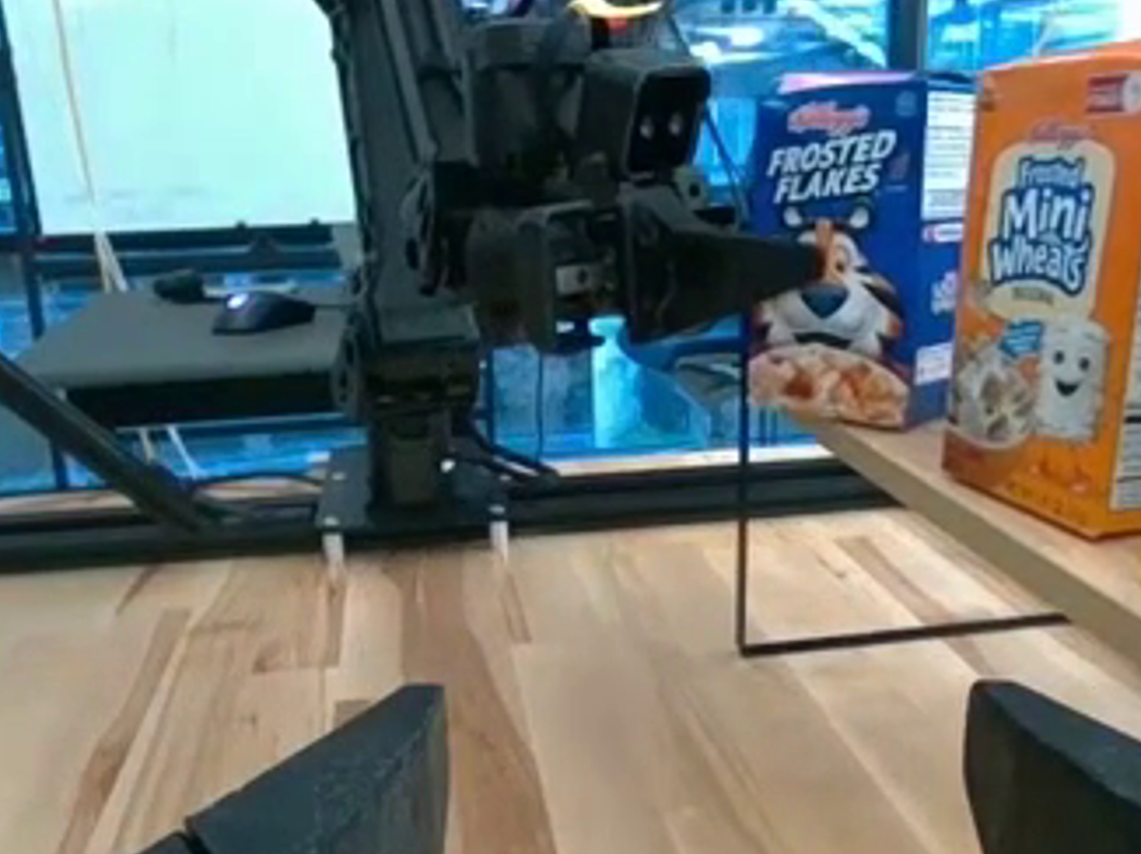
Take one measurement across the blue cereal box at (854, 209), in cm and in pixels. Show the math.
True span ≈ 12.7 cm
Edges: (837, 419), (866, 73)
Span in the image = √((866 − 837)² + (419 − 73)²) = 347 px
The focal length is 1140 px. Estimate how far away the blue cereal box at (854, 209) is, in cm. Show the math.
Distance from the camera = focal length × true span / span in the image = 1140 × 12.7 / 347 = 41.7 cm
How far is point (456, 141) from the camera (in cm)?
59.2
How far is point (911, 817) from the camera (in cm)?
44.4
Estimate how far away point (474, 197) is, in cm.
55.6
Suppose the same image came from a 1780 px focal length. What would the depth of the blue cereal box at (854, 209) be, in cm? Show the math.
Distance from the camera = focal length × true span / span in the image = 1780 × 12.7 / 347 = 65.1 cm
